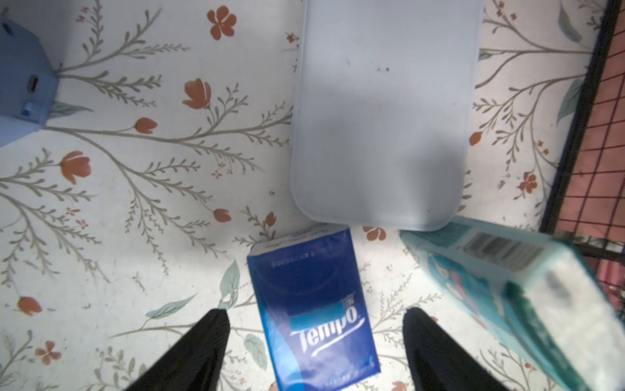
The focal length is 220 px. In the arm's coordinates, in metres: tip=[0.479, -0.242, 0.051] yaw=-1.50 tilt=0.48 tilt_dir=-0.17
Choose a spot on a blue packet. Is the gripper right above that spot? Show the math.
Blue packet: pixel (302, 266)
Where the gripper would land: (309, 307)
Error right in the picture: about -0.003 m
Error up in the picture: about 0.018 m
Picture right, in the arm's axes = (cos(yaw), sin(yaw)) = (cos(-1.50), sin(-1.50)) = (0.071, -0.997)
Picture up, in the arm's axes = (-sin(yaw), cos(yaw)) = (0.997, 0.071)
Move = error right * picture right + error up * picture up = -0.003 * (0.071, -0.997) + 0.018 * (0.997, 0.071) = (0.018, 0.004) m
Goal = tip + move = (0.479, -0.242) + (0.018, 0.004) = (0.497, -0.238) m
Distance to move = sqrt(0.018^2 + 0.004^2) = 0.018 m
Lined up (within 0.02 m)? 0.018 < 0.02, so yes
